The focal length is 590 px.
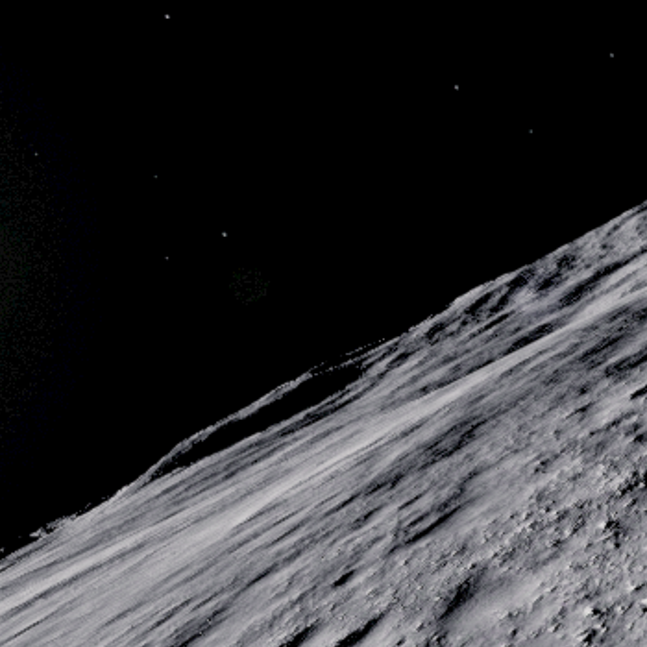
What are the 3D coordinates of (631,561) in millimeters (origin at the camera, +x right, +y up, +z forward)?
(2363, -1810, 4419)

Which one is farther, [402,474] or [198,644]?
[402,474]

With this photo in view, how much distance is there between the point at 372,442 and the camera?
20.7 meters

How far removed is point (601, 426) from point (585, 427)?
1.24 ft

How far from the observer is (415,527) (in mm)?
8299

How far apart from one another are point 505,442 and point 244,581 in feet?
16.9

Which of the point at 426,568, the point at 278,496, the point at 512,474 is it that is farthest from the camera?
the point at 278,496

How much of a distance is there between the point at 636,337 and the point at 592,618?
11.3 metres

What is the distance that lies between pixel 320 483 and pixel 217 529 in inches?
168

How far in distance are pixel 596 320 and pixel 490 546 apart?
1968 centimetres

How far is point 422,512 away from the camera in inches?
347

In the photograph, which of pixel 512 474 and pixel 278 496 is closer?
pixel 512 474

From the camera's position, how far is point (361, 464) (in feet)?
55.6

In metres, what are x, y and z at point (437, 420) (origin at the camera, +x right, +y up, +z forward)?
(3.51, -2.91, 17.72)

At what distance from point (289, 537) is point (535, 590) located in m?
8.31

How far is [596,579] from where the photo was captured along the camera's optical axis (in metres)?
4.45

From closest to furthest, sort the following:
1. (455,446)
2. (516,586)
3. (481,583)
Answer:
(516,586)
(481,583)
(455,446)

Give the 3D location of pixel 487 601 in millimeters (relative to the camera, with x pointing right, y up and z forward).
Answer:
(1423, -2369, 5078)

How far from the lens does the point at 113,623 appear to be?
13.4m

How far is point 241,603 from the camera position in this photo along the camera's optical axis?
9.44 m

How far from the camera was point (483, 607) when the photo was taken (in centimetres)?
502

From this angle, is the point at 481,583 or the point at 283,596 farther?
the point at 283,596

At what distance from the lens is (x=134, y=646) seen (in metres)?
10.5
